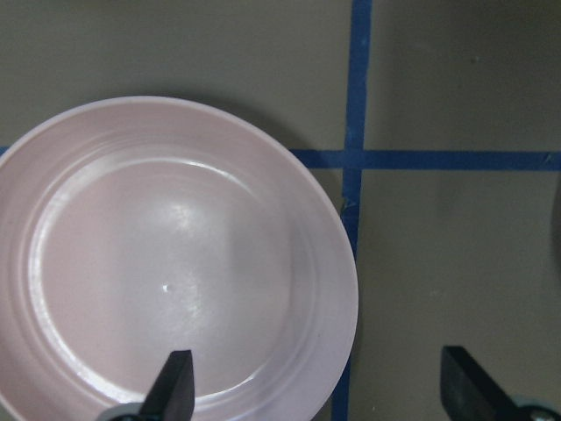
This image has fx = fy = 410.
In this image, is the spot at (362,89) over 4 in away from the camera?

Yes.

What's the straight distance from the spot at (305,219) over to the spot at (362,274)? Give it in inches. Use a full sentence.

The straight-line distance between the spot at (305,219) and the spot at (362,274) is 1.8 in.

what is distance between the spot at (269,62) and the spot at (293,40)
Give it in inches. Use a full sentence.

Measured point to point, the spot at (269,62) and the spot at (293,40) are 0.6 in apart.

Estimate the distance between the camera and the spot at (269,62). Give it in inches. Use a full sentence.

The picture puts the spot at (269,62) at a depth of 8.1 in.

